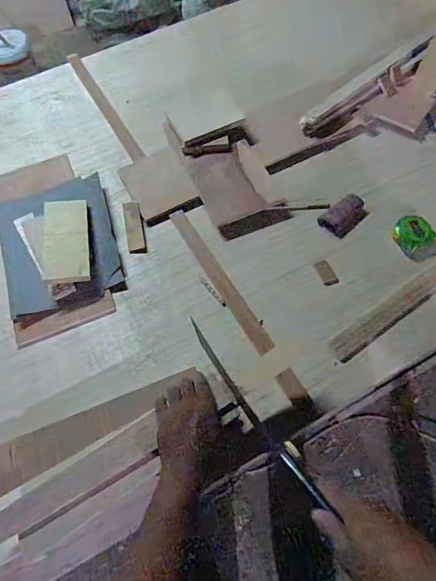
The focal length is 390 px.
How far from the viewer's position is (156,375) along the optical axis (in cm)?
70.7

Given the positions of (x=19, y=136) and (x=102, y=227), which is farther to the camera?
(x=19, y=136)

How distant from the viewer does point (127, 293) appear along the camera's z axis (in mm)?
765

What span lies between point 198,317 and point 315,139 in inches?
20.16

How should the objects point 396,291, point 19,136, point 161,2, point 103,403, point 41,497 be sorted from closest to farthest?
point 41,497 < point 103,403 < point 396,291 < point 19,136 < point 161,2

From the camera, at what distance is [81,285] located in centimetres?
75.4

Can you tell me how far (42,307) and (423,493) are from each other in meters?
0.654

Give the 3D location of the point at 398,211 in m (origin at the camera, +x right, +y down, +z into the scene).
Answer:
(0.368, -0.163, 0.805)

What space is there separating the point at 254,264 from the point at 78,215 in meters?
0.379

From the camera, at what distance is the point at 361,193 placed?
32.70 inches

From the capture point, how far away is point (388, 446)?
447 mm

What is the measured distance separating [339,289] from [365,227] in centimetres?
14.6

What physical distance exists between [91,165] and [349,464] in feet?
2.687

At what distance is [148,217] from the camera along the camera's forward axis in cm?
85.2

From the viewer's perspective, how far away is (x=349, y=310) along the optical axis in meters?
0.751

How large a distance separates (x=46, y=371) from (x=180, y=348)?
24.7 centimetres

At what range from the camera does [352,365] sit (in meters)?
0.701

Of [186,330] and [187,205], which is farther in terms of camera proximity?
[187,205]

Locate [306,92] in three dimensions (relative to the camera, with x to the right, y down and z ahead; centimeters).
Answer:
(21.5, -48.3, 92.6)

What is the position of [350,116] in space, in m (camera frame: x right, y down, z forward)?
(0.319, -0.422, 0.928)

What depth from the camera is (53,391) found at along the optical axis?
69.3 cm

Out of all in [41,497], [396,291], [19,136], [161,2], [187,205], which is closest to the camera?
[41,497]
